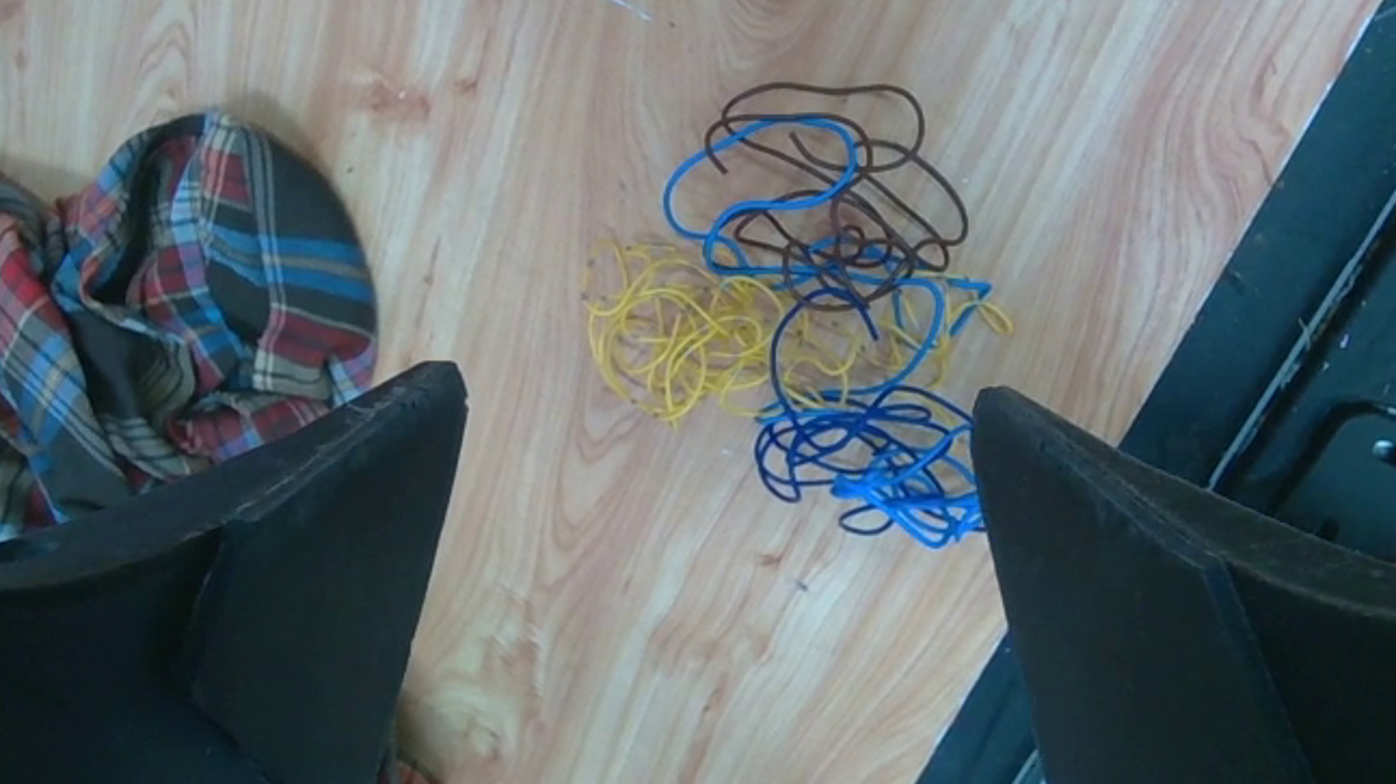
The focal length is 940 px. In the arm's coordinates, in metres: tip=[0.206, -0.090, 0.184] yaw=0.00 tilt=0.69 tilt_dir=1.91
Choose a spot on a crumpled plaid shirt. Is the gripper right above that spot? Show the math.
Crumpled plaid shirt: at (3, 331)
Where the gripper would land: (861, 217)
Gap right in the image ≈ -0.297 m
Gap up in the image ≈ -0.047 m
Image right, in the arm's axes = (cos(yaw), sin(yaw)) = (cos(0.00), sin(0.00)) = (1.000, 0.000)
Image up, in the arm's axes = (-sin(yaw), cos(yaw)) = (0.000, 1.000)
Move = gap right × image right + gap up × image up = -0.297 × (1.000, 0.000) + (-0.047) × (0.000, 1.000) = (-0.297, -0.047) m
Target = tip + move = (0.206, -0.090) + (-0.297, -0.047) = (-0.091, -0.137) m
Length of the move = √((-0.297)² + (-0.047)²) = 0.301 m
Lined up (within 0.02 m)? 0.301 ≥ 0.02, so no
